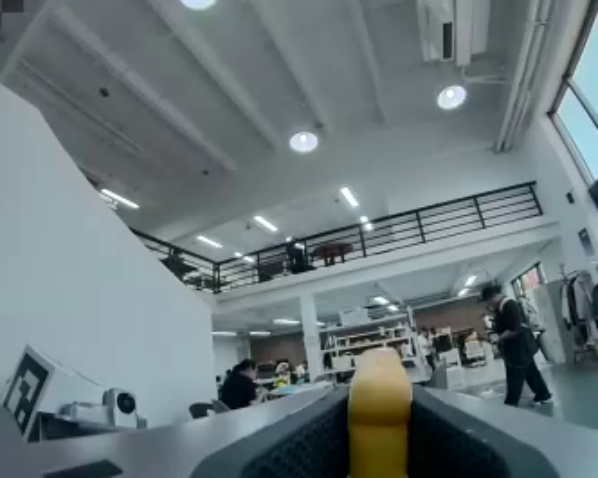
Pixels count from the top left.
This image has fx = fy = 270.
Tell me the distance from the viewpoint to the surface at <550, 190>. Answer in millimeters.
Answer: ~3612 millimeters
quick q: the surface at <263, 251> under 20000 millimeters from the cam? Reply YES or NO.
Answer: YES
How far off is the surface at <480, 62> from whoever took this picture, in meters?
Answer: ~3.843 meters
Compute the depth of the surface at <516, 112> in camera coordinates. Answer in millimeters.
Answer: ~3762 millimeters
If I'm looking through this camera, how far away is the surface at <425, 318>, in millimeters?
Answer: ~6985 millimeters
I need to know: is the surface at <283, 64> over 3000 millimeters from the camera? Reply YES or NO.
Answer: YES
